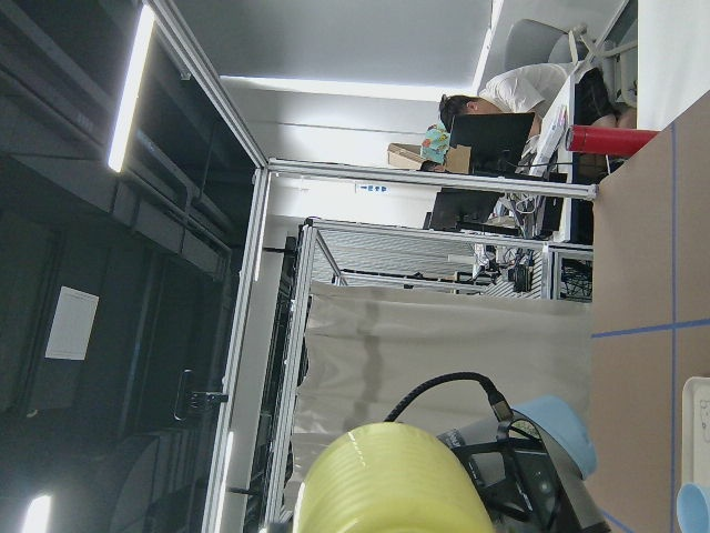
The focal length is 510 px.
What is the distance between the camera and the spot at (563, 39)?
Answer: Approximately 271.0 cm.
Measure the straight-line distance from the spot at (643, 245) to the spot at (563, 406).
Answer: Around 80.8 cm.
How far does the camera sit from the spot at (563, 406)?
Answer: The camera is 41.3 cm from the spot at (563, 406).
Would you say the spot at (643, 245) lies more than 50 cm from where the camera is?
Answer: yes
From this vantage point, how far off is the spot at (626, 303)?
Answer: Depth: 113.4 cm.
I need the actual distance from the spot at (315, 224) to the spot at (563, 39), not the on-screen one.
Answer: Close to 173.3 cm.
